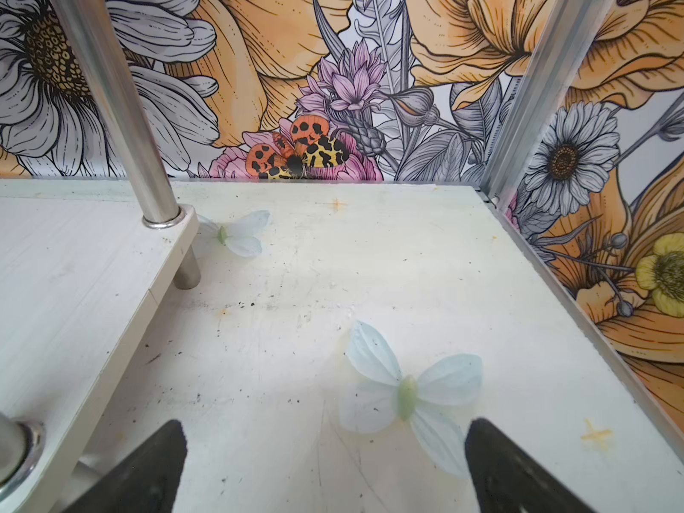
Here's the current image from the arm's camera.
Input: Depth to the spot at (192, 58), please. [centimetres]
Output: 34.5 cm.
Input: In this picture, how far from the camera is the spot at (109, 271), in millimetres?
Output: 176 mm.
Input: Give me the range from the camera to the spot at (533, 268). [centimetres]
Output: 31.6 cm.
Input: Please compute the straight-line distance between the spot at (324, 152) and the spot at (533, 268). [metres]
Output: 0.301 m.
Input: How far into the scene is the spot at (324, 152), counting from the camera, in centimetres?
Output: 43.4 cm.
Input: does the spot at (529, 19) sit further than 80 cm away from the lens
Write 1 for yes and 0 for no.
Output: 0
